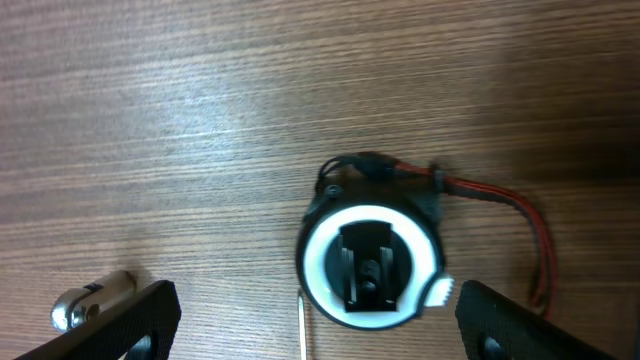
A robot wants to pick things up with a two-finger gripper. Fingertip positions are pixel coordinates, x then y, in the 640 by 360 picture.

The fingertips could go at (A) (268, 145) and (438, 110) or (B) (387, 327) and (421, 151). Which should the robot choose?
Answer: B

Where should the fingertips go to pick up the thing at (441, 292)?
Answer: [[281, 242], [464, 234]]

